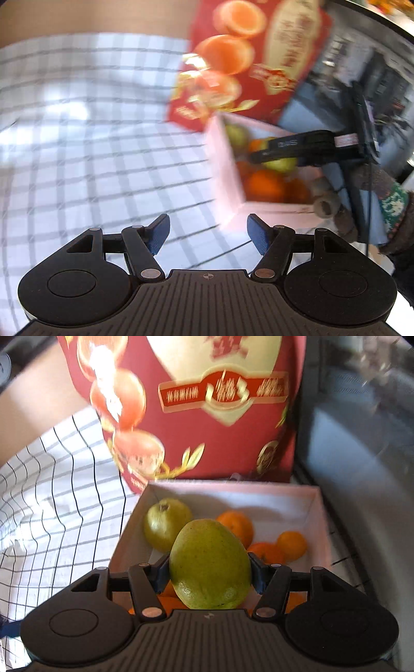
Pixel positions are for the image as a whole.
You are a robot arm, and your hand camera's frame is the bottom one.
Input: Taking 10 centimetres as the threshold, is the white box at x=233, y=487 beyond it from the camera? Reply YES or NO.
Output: YES
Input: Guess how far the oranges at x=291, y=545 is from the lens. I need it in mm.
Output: 181 millimetres
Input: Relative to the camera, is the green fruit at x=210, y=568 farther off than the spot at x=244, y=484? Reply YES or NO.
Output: NO
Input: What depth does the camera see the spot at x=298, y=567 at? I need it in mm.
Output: 185 millimetres
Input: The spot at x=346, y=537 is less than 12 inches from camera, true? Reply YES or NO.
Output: YES
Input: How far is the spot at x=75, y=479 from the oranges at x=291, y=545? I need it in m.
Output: 0.346 metres
